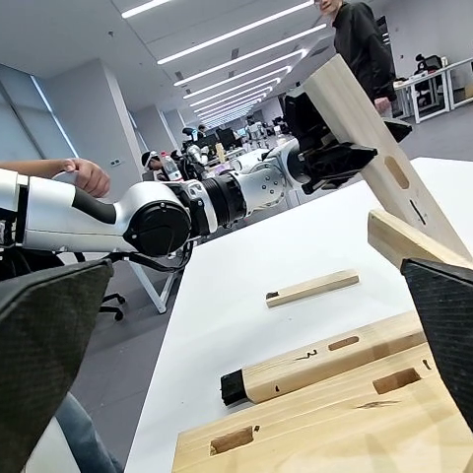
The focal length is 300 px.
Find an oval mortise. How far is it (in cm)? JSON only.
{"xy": [390, 162], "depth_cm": 27.0}
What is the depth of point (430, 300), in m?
0.081
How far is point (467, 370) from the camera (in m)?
0.066
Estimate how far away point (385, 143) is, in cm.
26.7
